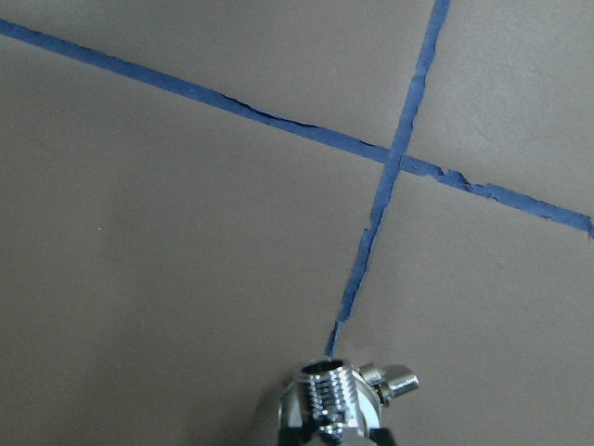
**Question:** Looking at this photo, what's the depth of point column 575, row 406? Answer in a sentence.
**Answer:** The distance from the camera to point column 575, row 406 comes out to 0.248 m.

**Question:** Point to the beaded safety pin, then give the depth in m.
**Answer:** I don't see a beaded safety pin.

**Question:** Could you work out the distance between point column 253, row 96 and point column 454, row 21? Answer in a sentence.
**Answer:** Measured in 3D, the distance from point column 253, row 96 to point column 454, row 21 is 0.141 m.

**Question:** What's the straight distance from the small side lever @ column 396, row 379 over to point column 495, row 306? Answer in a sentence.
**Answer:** Between the small side lever @ column 396, row 379 and point column 495, row 306, the distance is 0.073 m.

